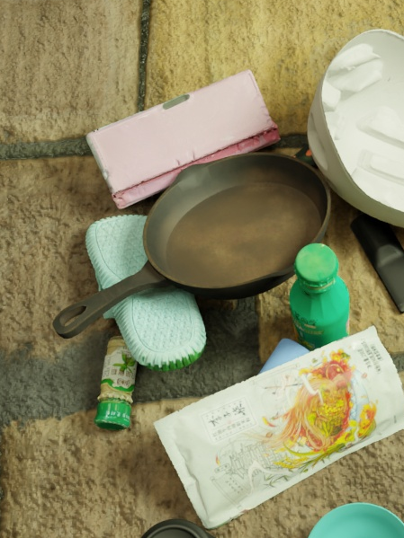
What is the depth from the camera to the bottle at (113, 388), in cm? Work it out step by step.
Opposite edges: (121, 336), (108, 430)
True size parallel to the image plane ≈ 11.4 cm
Apparent size = sqrt((121 - 108)^2 + (430 - 336)^2) = 95 px
Focal length ≈ 830 px
Depth = focal length * true size / apparent size = 830 * 11.4 / 95 = 99.6 cm
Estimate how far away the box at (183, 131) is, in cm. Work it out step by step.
Opposite edges: (101, 172), (264, 102)
True size parallel to the image plane ≈ 23.1 cm
Apparent size = sqrt((264 - 101)^2 + (172 - 102)^2) = 177 px
Depth = focal length * true size / apparent size = 830 * 23.1 / 177 = 108.3 cm
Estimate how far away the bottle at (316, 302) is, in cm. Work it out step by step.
Opposite edges: (305, 246), (329, 343)
True size parallel to the image plane ≈ 11.2 cm
Apparent size = sqrt((329 - 305)^2 + (343 - 246)^2) = 100 px
Depth = focal length * true size / apparent size = 830 * 11.2 / 100 = 93.0 cm
